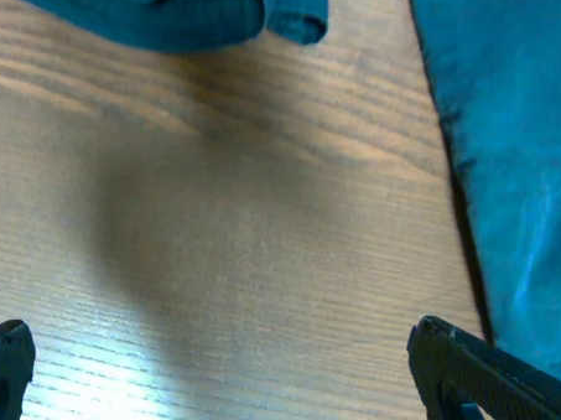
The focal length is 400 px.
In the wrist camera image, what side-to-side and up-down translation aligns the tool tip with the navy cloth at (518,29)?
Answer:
right by 7.9 inches / up by 2.2 inches
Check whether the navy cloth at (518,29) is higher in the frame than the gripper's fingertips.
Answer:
yes
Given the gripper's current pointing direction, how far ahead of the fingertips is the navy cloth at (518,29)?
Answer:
8.8 inches
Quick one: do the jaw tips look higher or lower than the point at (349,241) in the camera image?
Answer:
lower
